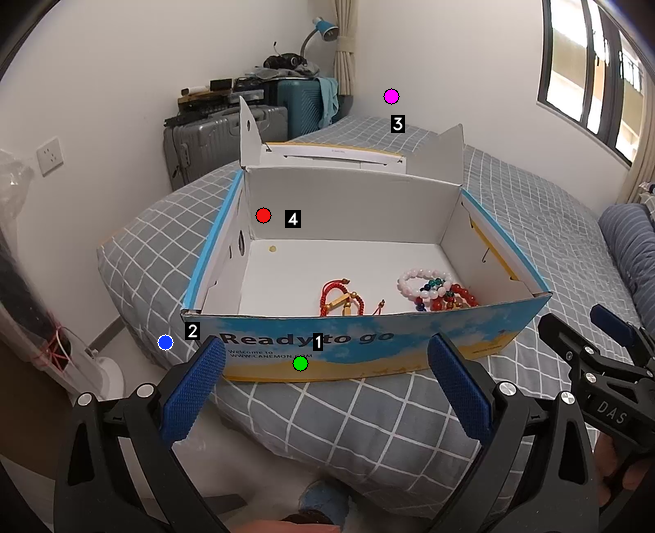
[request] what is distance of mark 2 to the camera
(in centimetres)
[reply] 27.4 cm
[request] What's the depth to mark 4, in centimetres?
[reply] 35.3 cm
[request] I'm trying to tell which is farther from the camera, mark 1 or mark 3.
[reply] Mark 3
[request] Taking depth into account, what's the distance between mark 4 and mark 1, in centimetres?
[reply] 23.1 cm
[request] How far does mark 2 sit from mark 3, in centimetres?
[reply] 140.3 cm
